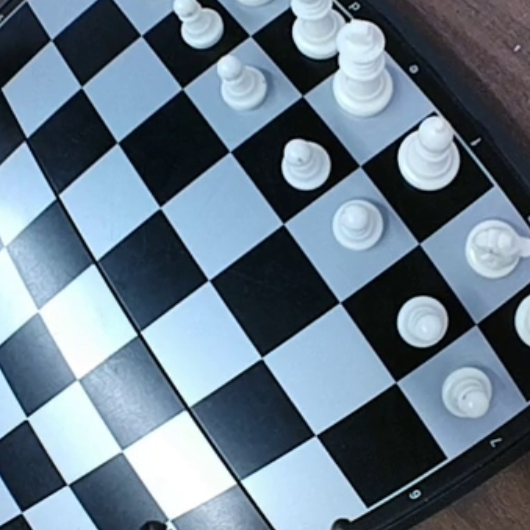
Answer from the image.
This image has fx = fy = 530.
For the pawn @ (x=246, y=85), the width is 15 millimetres.
